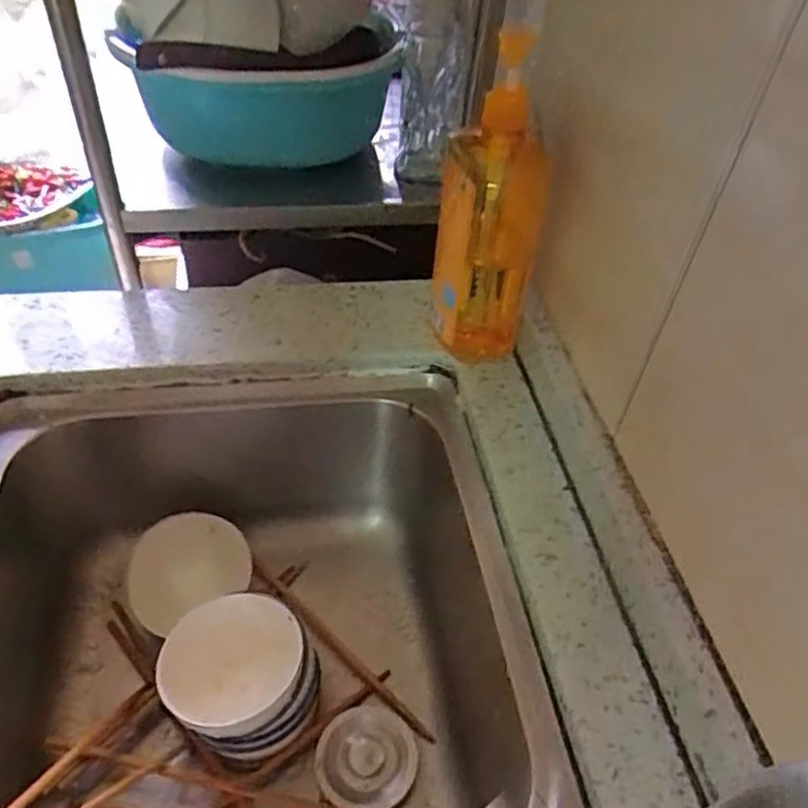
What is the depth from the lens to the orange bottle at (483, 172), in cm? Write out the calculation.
Edge pixels: (517, 25), (468, 361)
True size across the line of sight ≈ 29.1 cm
Apparent size = √((517 − 468)² + (361 − 25)²) = 340 px
Focal length ≈ 700 px
Depth = focal length × true size ÷ apparent size = 700 × 29.1 ÷ 340 = 59.9 cm
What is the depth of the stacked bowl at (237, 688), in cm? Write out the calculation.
Edge pixels: (237, 593), (237, 761)
True size across the line of sight ≈ 14.0 cm
Apparent size = 761 − 593 = 168 px
Depth = focal length × true size ÷ apparent size = 700 × 14.0 ÷ 168 = 58.3 cm
